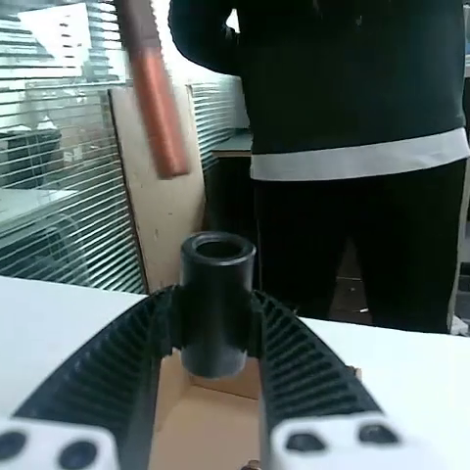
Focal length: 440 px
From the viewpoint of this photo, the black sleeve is 12.4 cm away.
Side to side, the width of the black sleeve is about 2.1 cm.
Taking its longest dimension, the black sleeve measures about 4.5 cm.
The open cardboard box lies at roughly 36.3 cm from the camera.
